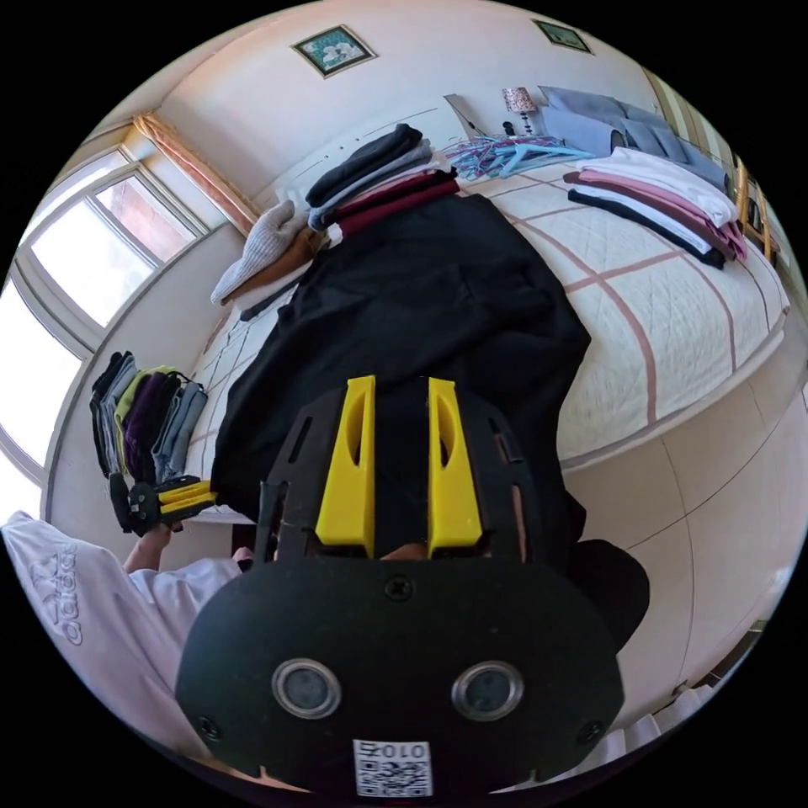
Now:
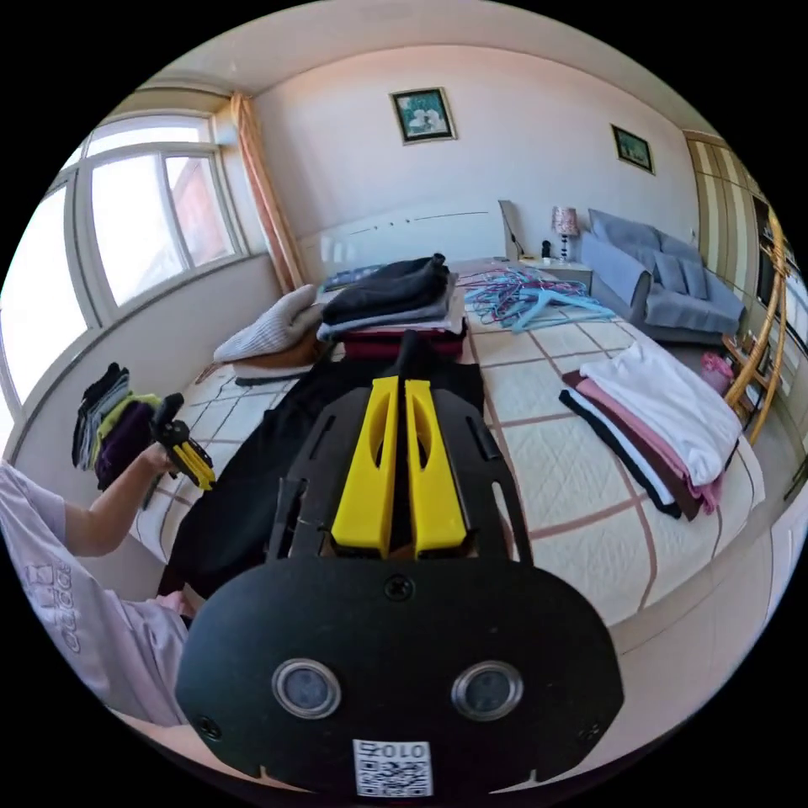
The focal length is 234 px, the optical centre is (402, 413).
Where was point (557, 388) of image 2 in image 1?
[563, 194]
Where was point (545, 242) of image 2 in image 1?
[506, 123]
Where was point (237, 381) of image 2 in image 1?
[242, 317]
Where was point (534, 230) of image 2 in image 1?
[491, 115]
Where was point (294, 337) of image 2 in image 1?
[286, 240]
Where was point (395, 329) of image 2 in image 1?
[386, 186]
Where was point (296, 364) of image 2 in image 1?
[295, 265]
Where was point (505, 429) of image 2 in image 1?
[529, 221]
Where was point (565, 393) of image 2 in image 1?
[572, 192]
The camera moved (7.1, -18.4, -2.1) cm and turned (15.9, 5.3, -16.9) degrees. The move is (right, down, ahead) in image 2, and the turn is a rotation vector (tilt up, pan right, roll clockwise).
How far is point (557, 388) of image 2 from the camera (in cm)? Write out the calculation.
In image 1: (563, 194)
Lens distortion: too large to triangulate
Estimated depth ≈ 42.5 cm
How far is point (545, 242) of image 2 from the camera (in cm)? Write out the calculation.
In image 1: (506, 123)
Lens distortion: too large to triangulate
Estimated depth ≈ 156.7 cm
